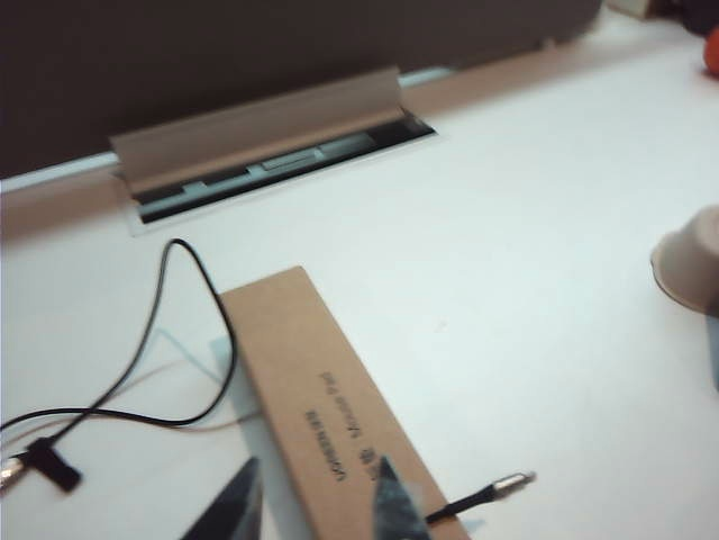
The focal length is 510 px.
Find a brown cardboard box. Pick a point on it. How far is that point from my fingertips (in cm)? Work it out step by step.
Where the fingertips would meet: pixel (319, 476), depth ≈ 9.5 cm
Brown cardboard box: pixel (333, 422), depth ≈ 29.7 cm
Forward = object depth - fingertip depth = 29.7 - 9.5 = 20.2 cm
Right of the fingertips ≈ -1.2 cm
Down from the fingertips ≈ 5.0 cm
Distance = sqrt(forward^2 + right^2 + down^2) = sqrt(20.2^2 + (-1.2)^2 + 5.0^2) = 20.8 cm
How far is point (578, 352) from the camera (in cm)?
41.4
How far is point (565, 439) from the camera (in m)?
0.360
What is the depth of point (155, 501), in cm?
33.1
